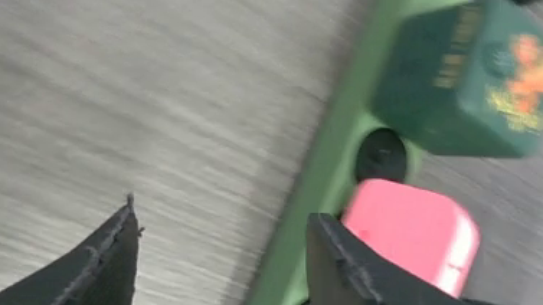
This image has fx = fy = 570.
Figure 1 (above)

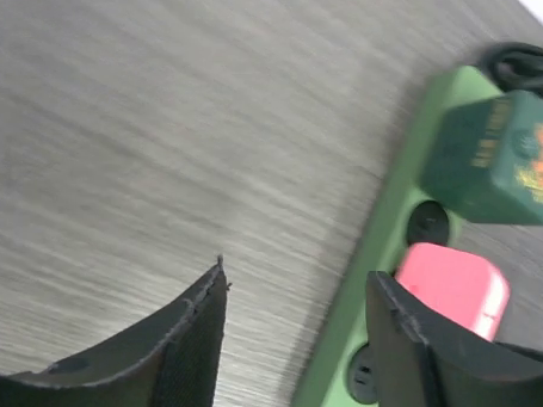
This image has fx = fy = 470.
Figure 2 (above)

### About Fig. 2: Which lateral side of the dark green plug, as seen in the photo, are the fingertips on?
left

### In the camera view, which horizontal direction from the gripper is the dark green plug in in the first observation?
right

